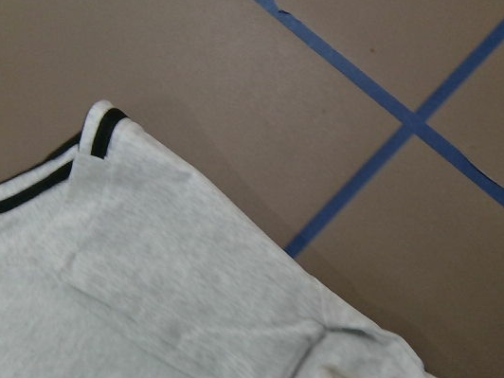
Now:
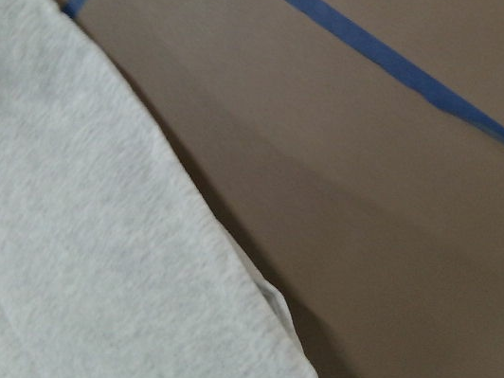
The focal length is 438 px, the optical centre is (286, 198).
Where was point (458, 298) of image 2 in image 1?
out of view
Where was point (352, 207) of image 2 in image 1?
out of view
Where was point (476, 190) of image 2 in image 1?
out of view
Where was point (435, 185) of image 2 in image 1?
out of view
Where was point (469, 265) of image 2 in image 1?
out of view
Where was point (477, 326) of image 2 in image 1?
out of view
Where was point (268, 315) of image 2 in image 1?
out of view
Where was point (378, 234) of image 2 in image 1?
out of view
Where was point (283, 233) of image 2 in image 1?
out of view
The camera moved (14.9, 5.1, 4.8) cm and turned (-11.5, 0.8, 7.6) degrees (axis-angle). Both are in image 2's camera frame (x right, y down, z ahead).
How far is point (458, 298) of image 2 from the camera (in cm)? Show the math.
Match in image 1: out of view, so can't triangulate
Depth ≈ 19.8 cm
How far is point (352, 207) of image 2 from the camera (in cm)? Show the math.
Match in image 1: out of view, so can't triangulate
Depth ≈ 20.7 cm
